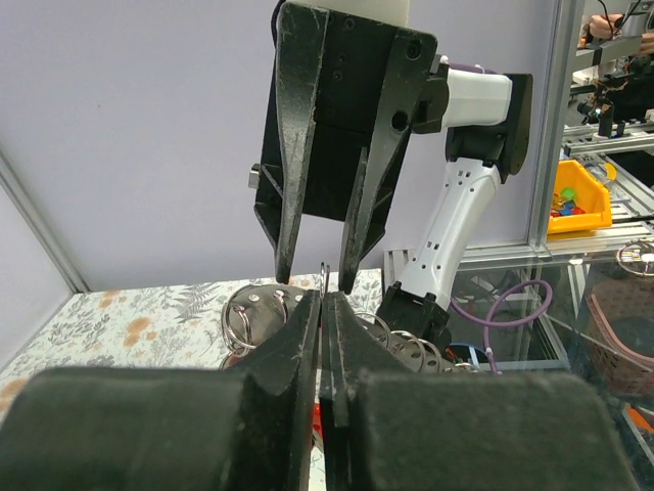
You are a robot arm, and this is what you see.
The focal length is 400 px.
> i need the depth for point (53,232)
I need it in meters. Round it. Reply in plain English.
In camera coordinates, point (53,232) has a depth of 0.88 metres.
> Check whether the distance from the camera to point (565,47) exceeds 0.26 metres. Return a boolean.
True
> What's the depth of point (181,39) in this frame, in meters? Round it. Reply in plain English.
From where the picture was taken, point (181,39) is about 0.64 metres away.
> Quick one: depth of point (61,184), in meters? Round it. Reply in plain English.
The camera is separated from point (61,184) by 0.81 metres.
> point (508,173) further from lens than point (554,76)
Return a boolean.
False
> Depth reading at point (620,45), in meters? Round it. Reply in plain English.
The depth at point (620,45) is 0.72 metres.
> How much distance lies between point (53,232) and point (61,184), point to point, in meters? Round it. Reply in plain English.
Taking depth into account, point (53,232) and point (61,184) are 0.13 metres apart.
